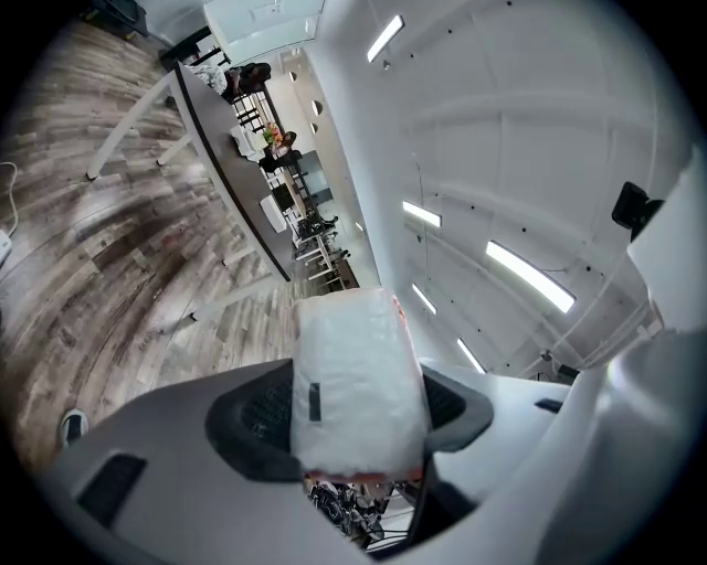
**Estimate how far pixel (466,270) lies from pixel (235,286) in the physical scene. I need it in feet. Number only.**
13.4

**What's the camera's distance to pixel (470,246)? I need it in feet. Number only.**
9.7

**Camera-to-pixel (455,310) range? I need it in feet. Number only.**
13.3

**what is distance of pixel (482,329) to the camera
I need it in feet. Number only.**
10.6

**please estimate depth for pixel (466,270)
I need it in feet. Number only.**
10.7

**Could you figure out which of pixel (235,286) and pixel (375,149) is farther away?**
pixel (375,149)

**does pixel (308,156) exceed 50 feet in distance from the camera**
no

